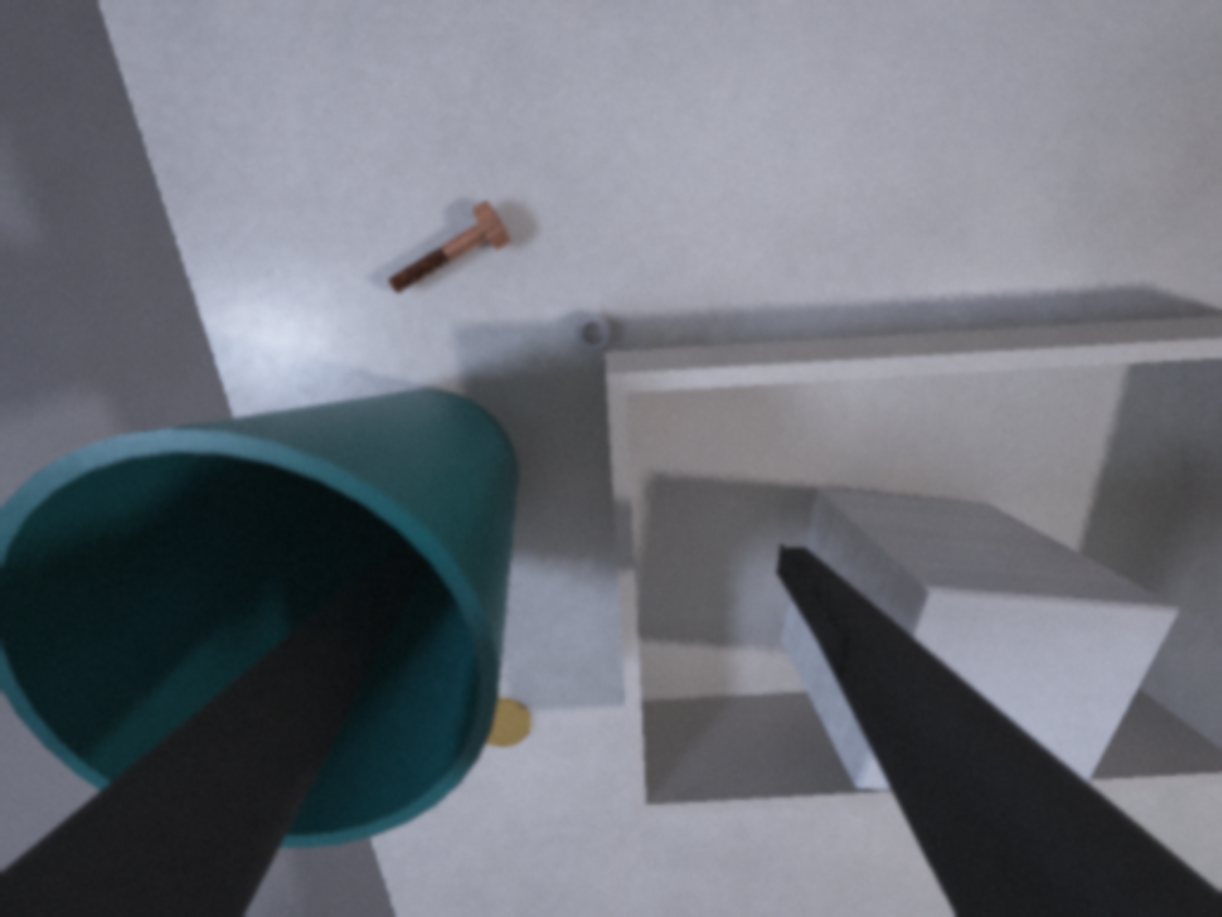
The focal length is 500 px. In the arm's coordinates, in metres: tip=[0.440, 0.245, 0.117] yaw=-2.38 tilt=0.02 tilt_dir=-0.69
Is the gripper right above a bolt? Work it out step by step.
Bolt: at (454, 247)
Where the gripper would land: (601, 484)
Error right in the picture ≈ -0.041 m
Error up in the picture ≈ 0.072 m
Picture right, in the arm's axes = (cos(yaw), sin(yaw)) = (cos(-2.38), sin(-2.38)) = (-0.724, -0.690)
Picture up, in the arm's axes = (-sin(yaw), cos(yaw)) = (0.690, -0.724)
Move = error right × picture right + error up × picture up = -0.041 × (-0.724, -0.690) + 0.072 × (0.690, -0.724) = (0.079, -0.024) m
New position = tip + move = (0.440, 0.245) + (0.079, -0.024) = (0.519, 0.221) m
Length of the move = √(0.079² + (-0.024)²) = 0.083 m
Lined up (within 0.02 m)? 0.083 ≥ 0.02, so no
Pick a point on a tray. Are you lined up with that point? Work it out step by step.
Tray: at (920, 438)
Where the gripper would land: (601, 484)
Error right in the picture ≈ 0.101 m
Error up in the picture ≈ 0.018 m
Picture right, in the arm's axes = (cos(yaw), sin(yaw)) = (cos(-2.38), sin(-2.38)) = (-0.724, -0.690)
Picture up, in the arm's axes = (-sin(yaw), cos(yaw)) = (0.690, -0.724)
Move = error right × picture right + error up × picture up = 0.101 × (-0.724, -0.690) + 0.018 × (0.690, -0.724) = (-0.061, -0.083) m
New position = tip + move = (0.440, 0.245) + (-0.061, -0.083) = (0.379, 0.162) m
Length of the move = √((-0.061)² + (-0.083)²) = 0.103 m
Lined up (within 0.02 m)? 0.103 ≥ 0.02, so no
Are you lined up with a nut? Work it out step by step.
Nut: at (581, 335)
Where the gripper would land: (601, 484)
Error right in the picture ≈ -0.006 m
Error up in the picture ≈ 0.049 m
Picture right, in the arm's axes = (cos(yaw), sin(yaw)) = (cos(-2.38), sin(-2.38)) = (-0.724, -0.690)
Picture up, in the arm's axes = (-sin(yaw), cos(yaw)) = (0.690, -0.724)
Move = error right × picture right + error up × picture up = -0.006 × (-0.724, -0.690) + 0.049 × (0.690, -0.724) = (0.038, -0.031) m
New position = tip + move = (0.440, 0.245) + (0.038, -0.031) = (0.478, 0.214) m
Length of the move = √(0.038² + (-0.031)²) = 0.049 m
Lined up (within 0.02 m)? 0.049 ≥ 0.02, so no
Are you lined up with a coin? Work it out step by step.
Coin: at (509, 724)
Where the gripper would land: (601, 484)
Error right in the picture ≈ -0.036 m
Error up in the picture ≈ -0.100 m
Picture right, in the arm's axes = (cos(yaw), sin(yaw)) = (cos(-2.38), sin(-2.38)) = (-0.724, -0.690)
Picture up, in the arm's axes = (-sin(yaw), cos(yaw)) = (0.690, -0.724)
Move = error right × picture right + error up × picture up = -0.036 × (-0.724, -0.690) + (-0.100) × (0.690, -0.724) = (-0.043, 0.097) m
New position = tip + move = (0.440, 0.245) + (-0.043, 0.097) = (0.397, 0.342) m
Length of the move = √((-0.043)² + 0.097²) = 0.106 m
Lined up (within 0.02 m)? 0.106 ≥ 0.02, so no
